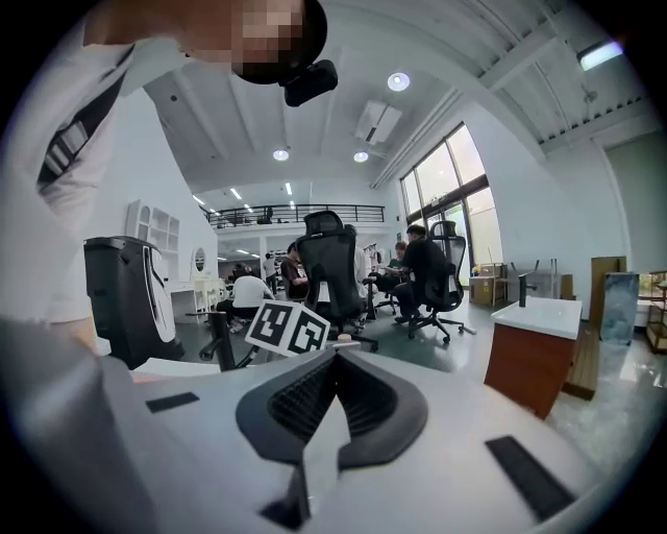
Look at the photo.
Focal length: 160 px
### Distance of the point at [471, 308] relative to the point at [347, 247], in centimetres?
Approximately 261.6 centimetres.

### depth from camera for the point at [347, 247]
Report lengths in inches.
Estimated at 42.0 inches.

